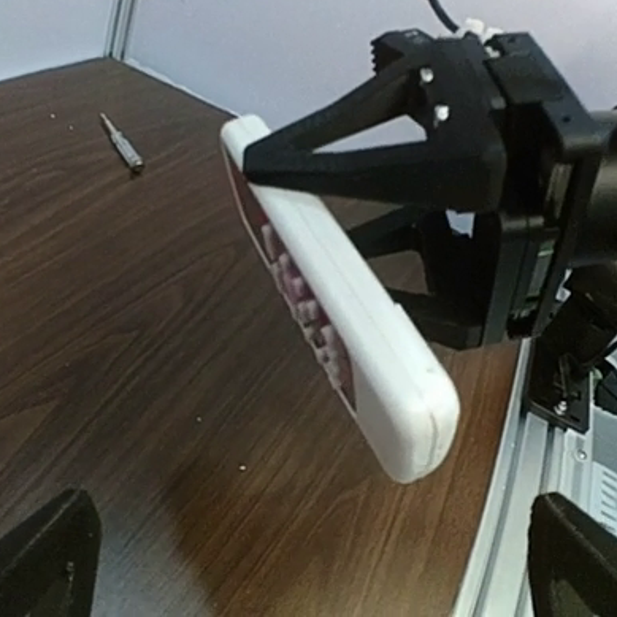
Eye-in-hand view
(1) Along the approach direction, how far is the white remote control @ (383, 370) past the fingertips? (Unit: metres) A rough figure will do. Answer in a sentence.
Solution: In the gripper's forward direction, the gap from the tips to the white remote control @ (383, 370) measures 0.04 m.
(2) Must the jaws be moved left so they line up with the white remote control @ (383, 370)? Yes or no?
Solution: No
